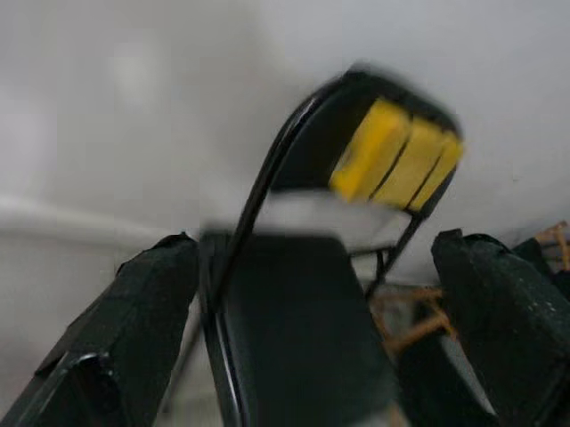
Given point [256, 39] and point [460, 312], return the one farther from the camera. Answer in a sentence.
Of point [256, 39] and point [460, 312], the one sitting further away is point [256, 39].
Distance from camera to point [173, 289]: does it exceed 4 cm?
yes
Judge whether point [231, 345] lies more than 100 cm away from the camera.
no
